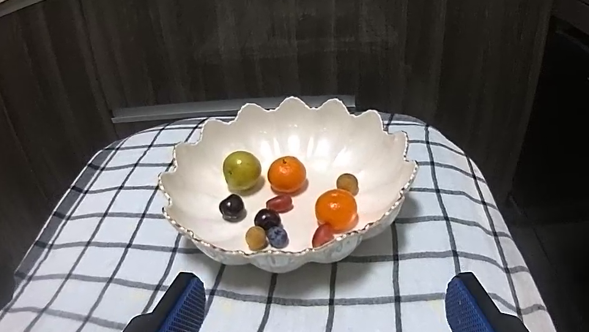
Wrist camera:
What width must the gripper clear to close on the green fruit located at 240,169 (cm)? Digits only.
4.7
How much distance lies between the green fruit located at 240,169 and the glossy white ceramic-looking bowl located at 332,141, point to point (cm)? Digits only.
13.5
Which one's nearer, the green fruit located at 240,169 or the blueberry located at 277,236?
blueberry
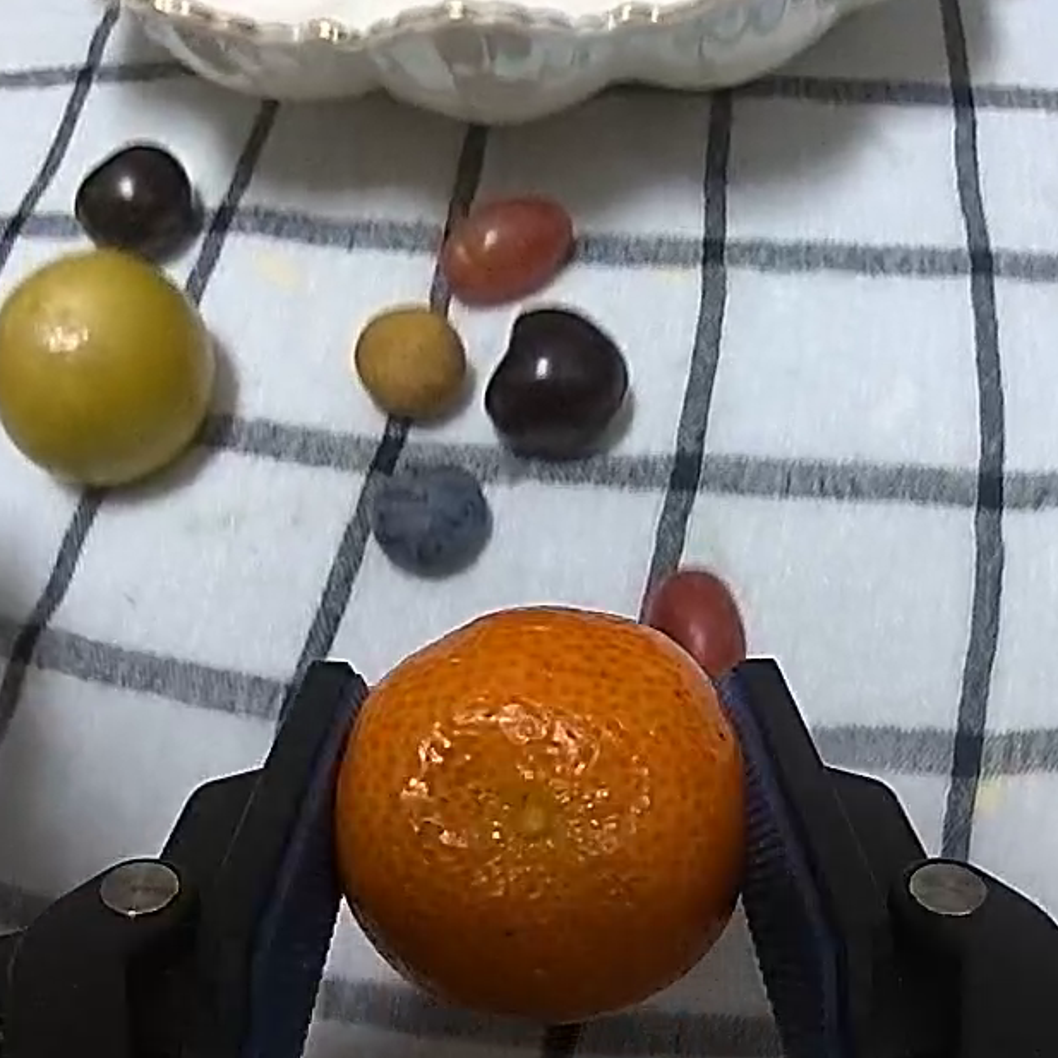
What width must the gripper clear to close on the dark fruit located at 559,381 (cm)? Digits only.
2.4
How much distance lies between the dark fruit located at 559,381 and the green fruit located at 93,359, point to point (cm)? Digits only.
8.9
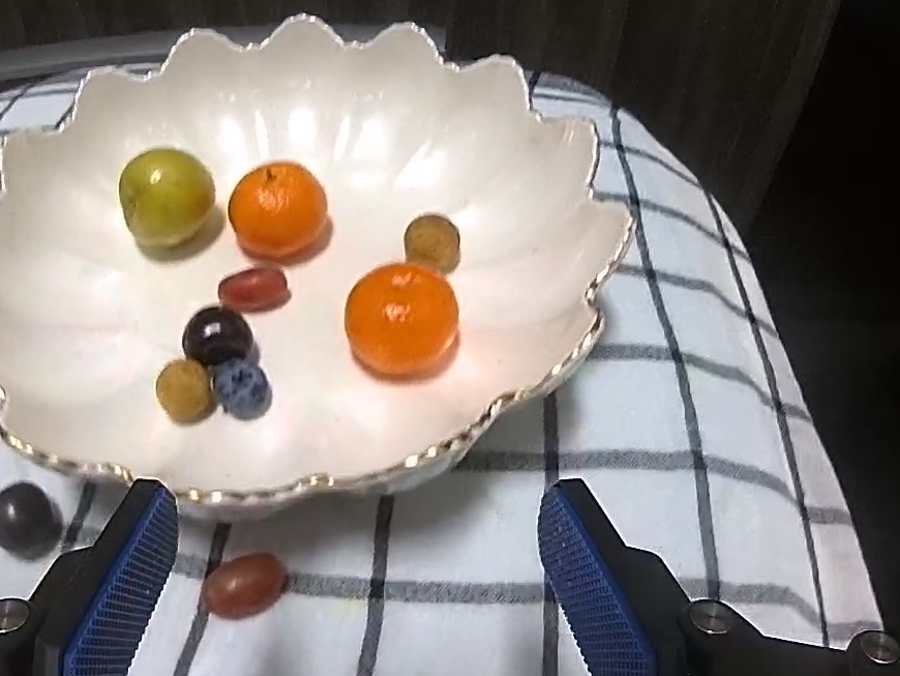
How much distance lies between the white bowl located at 70,324 and the green fruit located at 169,194, point to point (cm)? Digits only.
7.5
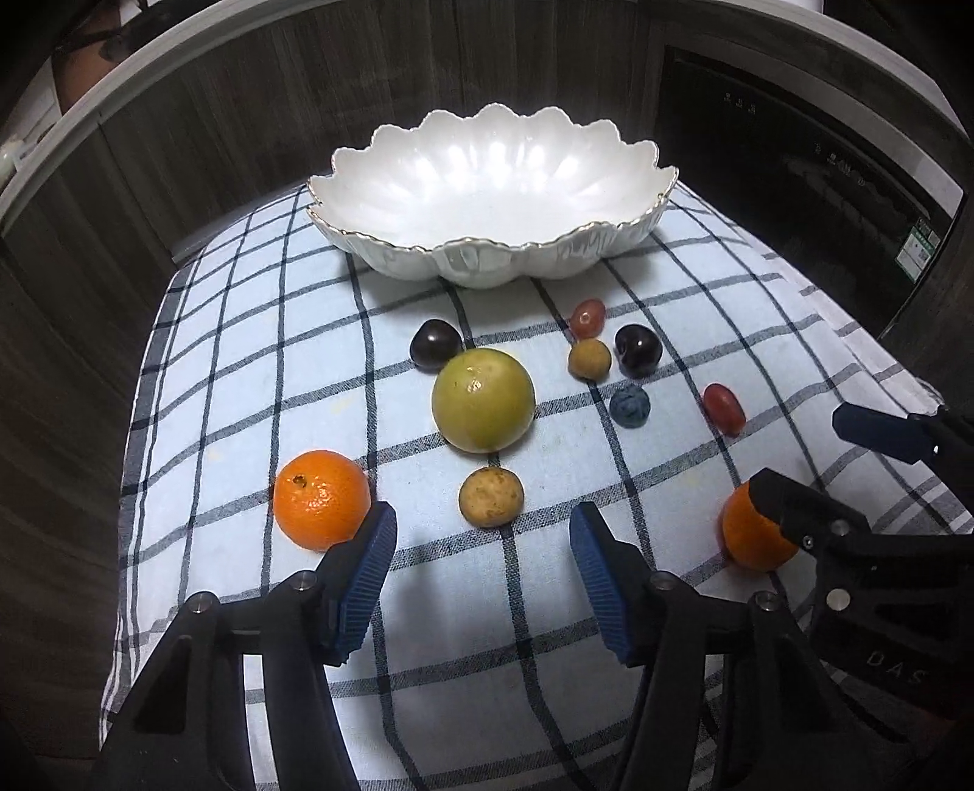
How much distance lies between the checked cloth located at 485,679 and the yellow-green fruit located at 481,391, point to point (cm)? Digits only.
12.3
